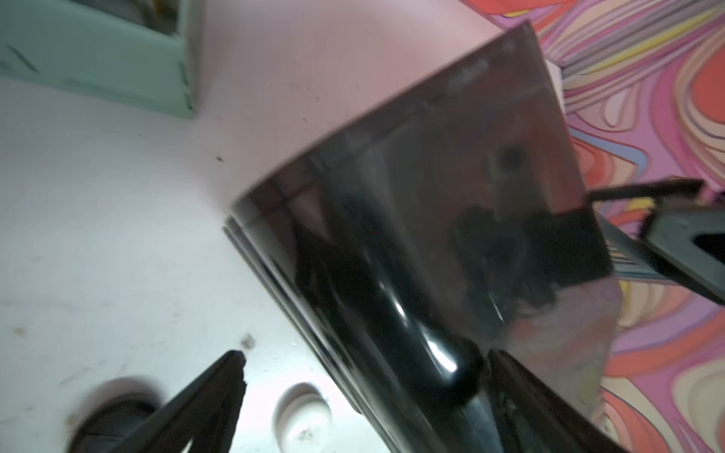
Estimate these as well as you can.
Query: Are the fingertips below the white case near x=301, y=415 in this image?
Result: no
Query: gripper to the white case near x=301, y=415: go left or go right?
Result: left
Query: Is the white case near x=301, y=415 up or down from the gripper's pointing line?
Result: down
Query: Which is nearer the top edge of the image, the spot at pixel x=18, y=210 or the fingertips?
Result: the spot at pixel x=18, y=210
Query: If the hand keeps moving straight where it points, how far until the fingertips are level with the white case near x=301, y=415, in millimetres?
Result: 63
